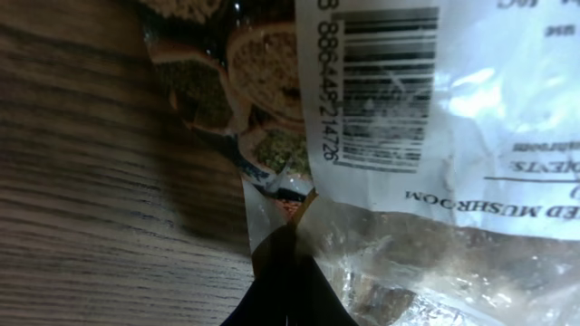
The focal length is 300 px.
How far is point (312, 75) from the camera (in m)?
0.062
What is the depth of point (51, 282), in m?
0.089
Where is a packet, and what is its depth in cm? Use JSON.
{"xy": [391, 107], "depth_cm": 6.3}
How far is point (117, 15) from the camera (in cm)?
6.1
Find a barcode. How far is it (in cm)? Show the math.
Location: (390, 40)
Endpoints: (343, 90), (431, 90)
Size in the image = 431 − 343 = 88 px
Actual size ≈ 1.8 cm
Distance from the camera = focal length × actual size ÷ size in the image = 300 × 1.8 ÷ 88 = 6.1 cm
